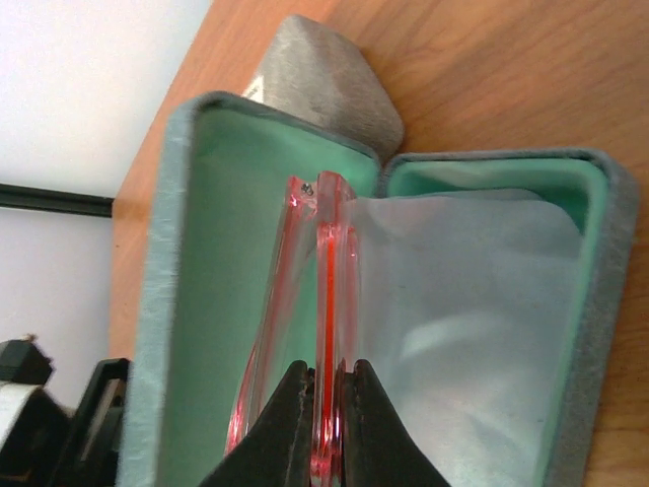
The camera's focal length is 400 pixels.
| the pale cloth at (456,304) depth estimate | 102 millimeters |
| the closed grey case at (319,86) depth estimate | 130 millimeters |
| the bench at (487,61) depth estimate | 120 millimeters |
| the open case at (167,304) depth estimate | 85 millimeters |
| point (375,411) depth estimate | 69 millimeters |
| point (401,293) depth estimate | 112 millimeters |
